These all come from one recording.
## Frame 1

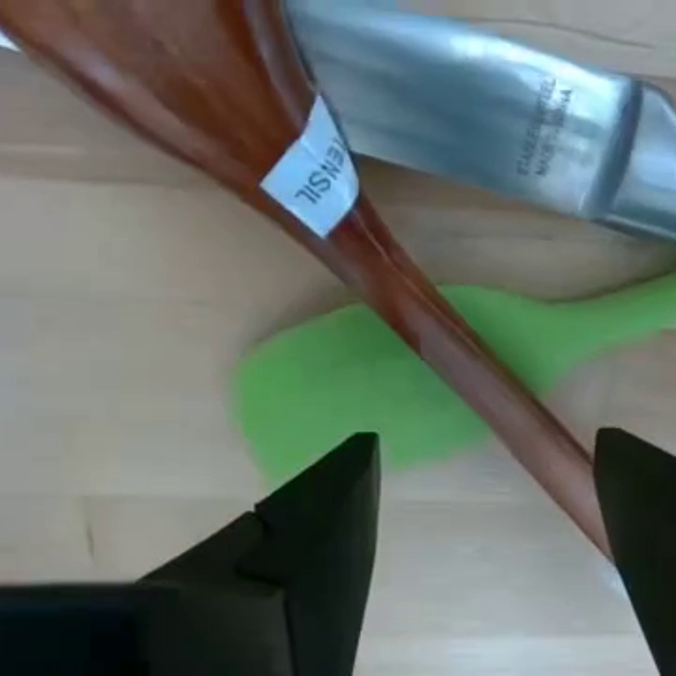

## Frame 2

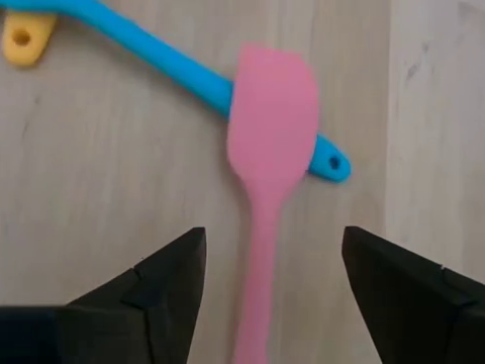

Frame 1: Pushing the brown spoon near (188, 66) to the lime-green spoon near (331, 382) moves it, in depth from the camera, farther
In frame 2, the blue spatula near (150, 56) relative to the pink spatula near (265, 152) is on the left.
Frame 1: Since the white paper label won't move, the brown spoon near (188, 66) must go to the right in the image to meet it.
